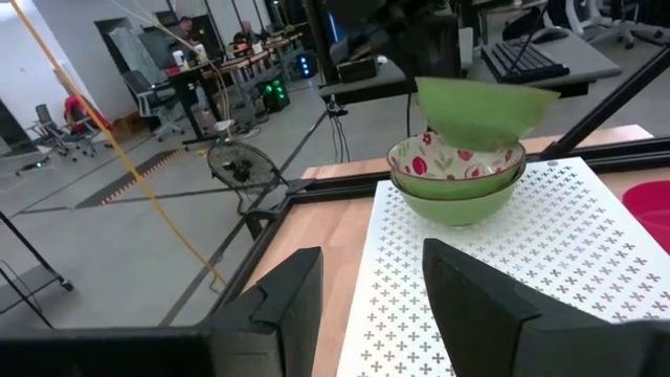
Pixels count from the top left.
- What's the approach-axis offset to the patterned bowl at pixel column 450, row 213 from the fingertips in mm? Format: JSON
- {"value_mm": 172}
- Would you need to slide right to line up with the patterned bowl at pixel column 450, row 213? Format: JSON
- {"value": true}
